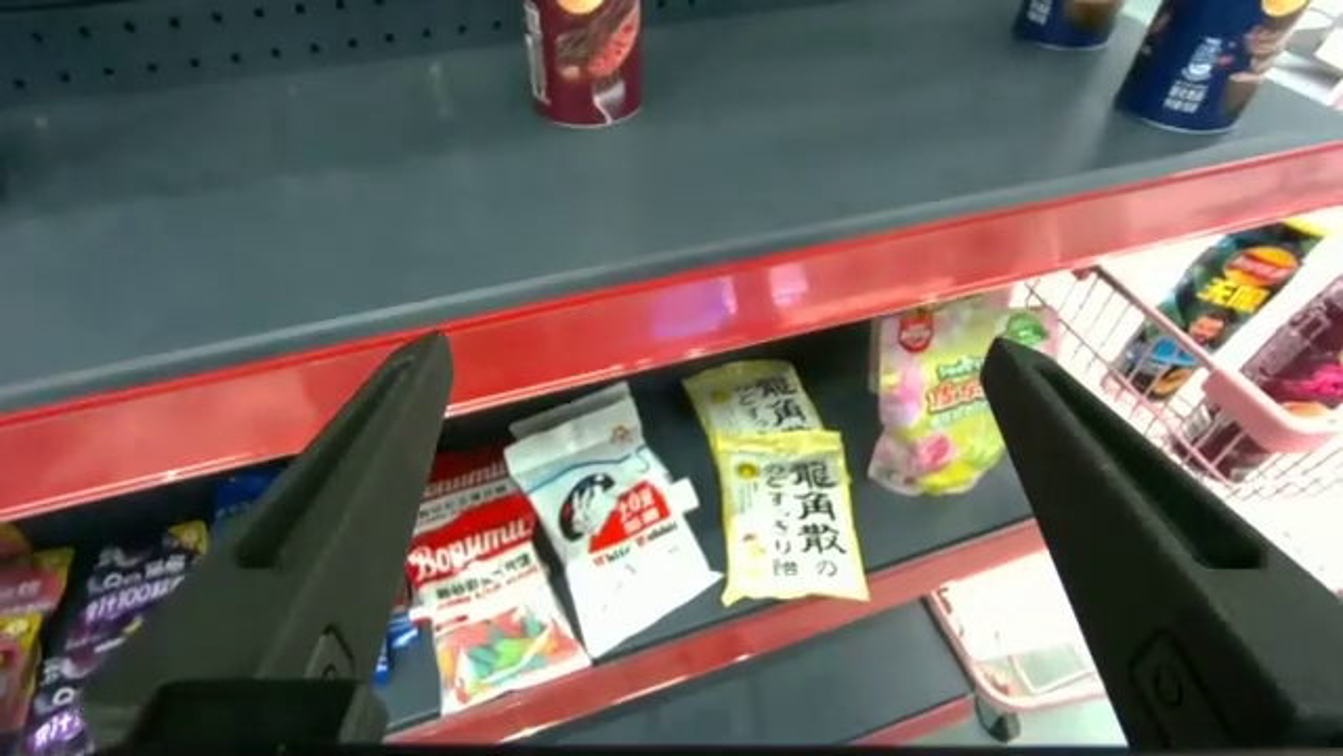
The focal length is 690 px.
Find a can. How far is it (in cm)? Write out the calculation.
Location: (580, 93)
Edge pixels: (529, 64), (638, 64)
Size in the image = 638 - 529 = 109 px
Actual size: about 6.3 cm
Depth = focal length * actual size / size in the image = 690 * 6.3 / 109 = 39.9 cm
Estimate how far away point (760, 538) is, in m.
0.65
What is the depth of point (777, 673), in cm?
98.1
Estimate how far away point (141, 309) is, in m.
0.29
